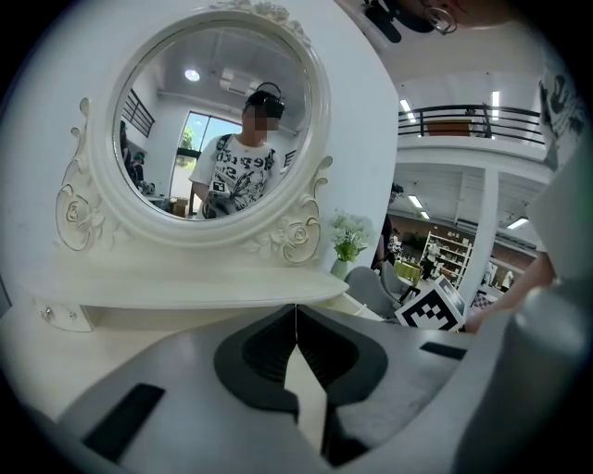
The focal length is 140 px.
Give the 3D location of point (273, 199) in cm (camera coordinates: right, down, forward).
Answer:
(-5.0, -8.1, 29.5)

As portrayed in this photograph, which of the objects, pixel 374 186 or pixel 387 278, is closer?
pixel 374 186

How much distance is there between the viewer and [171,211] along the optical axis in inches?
8.79

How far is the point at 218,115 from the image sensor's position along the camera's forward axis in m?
0.22

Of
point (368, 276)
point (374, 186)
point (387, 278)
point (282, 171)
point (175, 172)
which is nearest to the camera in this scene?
point (175, 172)

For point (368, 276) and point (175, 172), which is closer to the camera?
point (175, 172)

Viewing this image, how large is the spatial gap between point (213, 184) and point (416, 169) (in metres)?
3.76

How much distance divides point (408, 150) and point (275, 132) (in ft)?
11.16

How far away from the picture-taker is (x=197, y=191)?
0.805 feet

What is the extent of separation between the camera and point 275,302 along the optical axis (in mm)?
234

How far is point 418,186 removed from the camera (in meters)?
3.26

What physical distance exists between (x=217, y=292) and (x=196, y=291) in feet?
0.12

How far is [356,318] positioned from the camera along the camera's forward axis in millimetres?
77

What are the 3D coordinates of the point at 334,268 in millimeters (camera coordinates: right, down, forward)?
(125, 106, 447)

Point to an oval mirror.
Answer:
[208,130]

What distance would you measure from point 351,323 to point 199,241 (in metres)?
0.28

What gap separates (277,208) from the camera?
304mm

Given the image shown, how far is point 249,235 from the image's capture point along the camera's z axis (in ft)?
0.96
